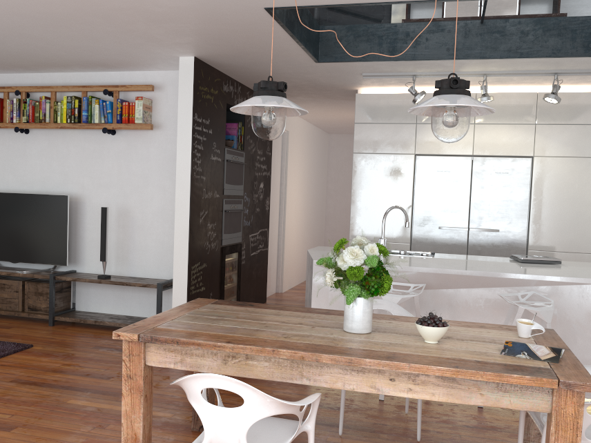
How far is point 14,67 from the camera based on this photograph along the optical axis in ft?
19.7

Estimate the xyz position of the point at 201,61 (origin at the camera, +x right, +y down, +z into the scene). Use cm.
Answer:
(-83, -140, 536)

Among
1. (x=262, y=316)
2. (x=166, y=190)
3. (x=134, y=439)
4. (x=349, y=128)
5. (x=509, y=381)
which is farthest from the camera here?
(x=349, y=128)

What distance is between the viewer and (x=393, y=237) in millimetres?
6370

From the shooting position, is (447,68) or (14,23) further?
(447,68)

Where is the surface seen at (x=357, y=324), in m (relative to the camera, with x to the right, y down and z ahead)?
(0.28, 0.47, 2.77)

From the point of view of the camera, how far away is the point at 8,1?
12.6ft

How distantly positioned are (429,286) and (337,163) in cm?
682

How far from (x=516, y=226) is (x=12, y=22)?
477cm

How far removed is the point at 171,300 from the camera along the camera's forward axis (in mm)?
5942

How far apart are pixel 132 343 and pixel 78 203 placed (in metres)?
3.90

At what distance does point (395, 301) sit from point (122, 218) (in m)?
3.09

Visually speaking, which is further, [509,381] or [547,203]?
[547,203]

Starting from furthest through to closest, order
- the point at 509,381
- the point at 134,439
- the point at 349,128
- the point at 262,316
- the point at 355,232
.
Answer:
1. the point at 349,128
2. the point at 355,232
3. the point at 262,316
4. the point at 134,439
5. the point at 509,381

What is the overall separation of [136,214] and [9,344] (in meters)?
1.69

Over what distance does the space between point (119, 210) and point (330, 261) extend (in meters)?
3.76

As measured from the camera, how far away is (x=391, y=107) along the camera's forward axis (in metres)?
6.34

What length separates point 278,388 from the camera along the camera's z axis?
4.25 meters

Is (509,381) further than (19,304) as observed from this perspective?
No

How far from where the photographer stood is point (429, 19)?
196 inches

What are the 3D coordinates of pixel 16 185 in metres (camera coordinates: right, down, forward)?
(-2.91, -0.37, 6.33)

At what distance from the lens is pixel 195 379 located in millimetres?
2184

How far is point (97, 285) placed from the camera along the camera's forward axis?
20.1ft
